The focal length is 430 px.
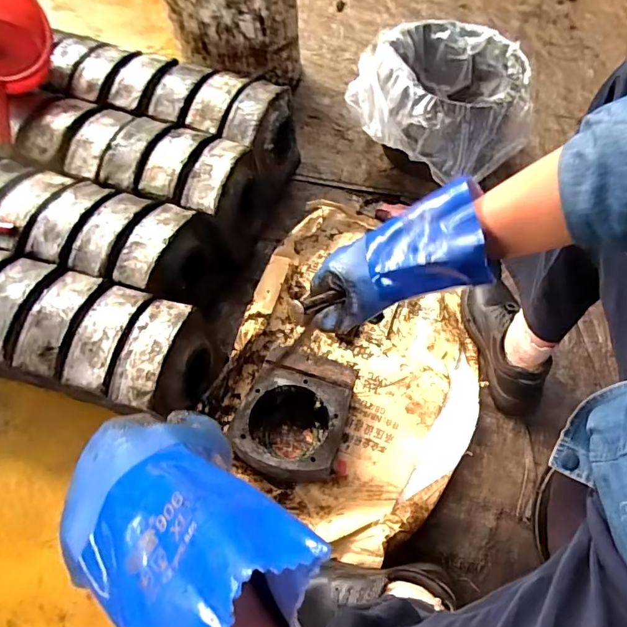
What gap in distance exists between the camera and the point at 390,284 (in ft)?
1.42

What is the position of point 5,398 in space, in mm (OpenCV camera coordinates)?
(-481, 143, 744)

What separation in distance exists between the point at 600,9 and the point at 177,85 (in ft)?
3.36

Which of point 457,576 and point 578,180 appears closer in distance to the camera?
point 578,180

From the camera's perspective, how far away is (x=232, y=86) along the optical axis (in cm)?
82.0

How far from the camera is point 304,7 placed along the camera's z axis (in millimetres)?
1152

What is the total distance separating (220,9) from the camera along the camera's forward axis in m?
0.86

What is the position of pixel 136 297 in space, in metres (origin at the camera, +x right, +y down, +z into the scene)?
(-0.240, -0.016, 0.646)

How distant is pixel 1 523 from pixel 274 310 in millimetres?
503

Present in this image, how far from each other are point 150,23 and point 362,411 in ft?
3.52

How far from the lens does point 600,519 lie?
313mm

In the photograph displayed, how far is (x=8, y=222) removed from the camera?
2.316 feet

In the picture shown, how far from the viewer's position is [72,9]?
1.20 m

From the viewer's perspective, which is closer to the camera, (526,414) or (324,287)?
(324,287)

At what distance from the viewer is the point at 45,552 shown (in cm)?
62.2

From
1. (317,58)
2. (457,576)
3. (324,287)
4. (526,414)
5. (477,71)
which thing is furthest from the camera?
(317,58)

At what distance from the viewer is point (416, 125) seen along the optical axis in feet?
2.70

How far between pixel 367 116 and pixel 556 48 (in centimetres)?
57.4

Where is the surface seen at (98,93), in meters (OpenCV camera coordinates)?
(-0.352, -0.362, 0.828)

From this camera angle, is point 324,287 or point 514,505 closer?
point 324,287

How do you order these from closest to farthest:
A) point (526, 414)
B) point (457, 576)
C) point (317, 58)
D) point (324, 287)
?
1. point (324, 287)
2. point (457, 576)
3. point (526, 414)
4. point (317, 58)

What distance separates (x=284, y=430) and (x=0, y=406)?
0.45 meters

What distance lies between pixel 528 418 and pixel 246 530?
25.47 inches
